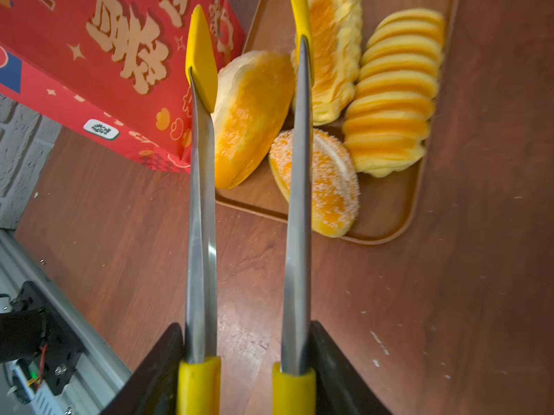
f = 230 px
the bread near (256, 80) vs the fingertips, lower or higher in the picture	higher
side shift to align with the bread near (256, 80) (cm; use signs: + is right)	0.6
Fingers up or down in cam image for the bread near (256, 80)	up
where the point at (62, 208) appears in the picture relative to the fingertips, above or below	above
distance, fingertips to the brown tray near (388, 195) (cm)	18.5
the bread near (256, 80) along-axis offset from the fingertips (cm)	17.3
